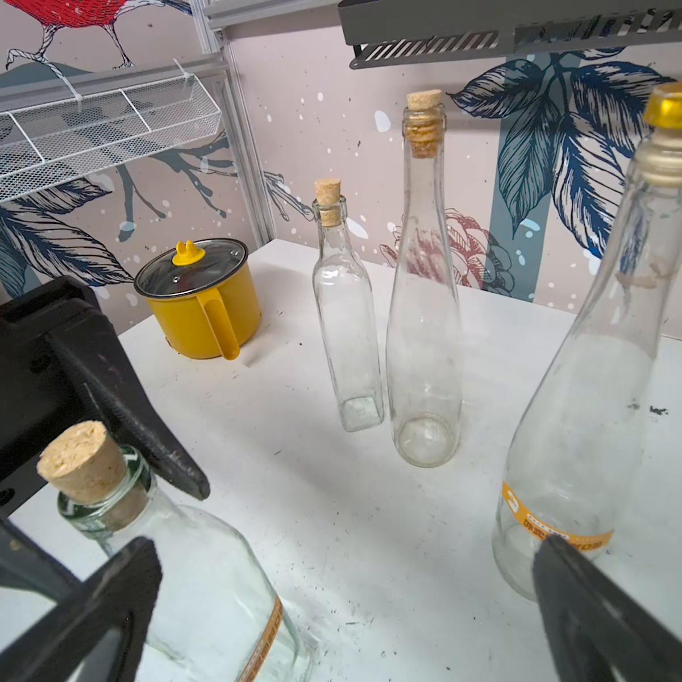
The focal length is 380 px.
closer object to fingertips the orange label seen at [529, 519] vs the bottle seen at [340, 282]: The orange label
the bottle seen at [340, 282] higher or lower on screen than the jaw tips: Higher
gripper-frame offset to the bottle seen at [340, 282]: 0.9 cm left, 3.1 cm down and 28.3 cm forward
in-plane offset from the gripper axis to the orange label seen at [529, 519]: 12.2 cm right and 13.0 cm down
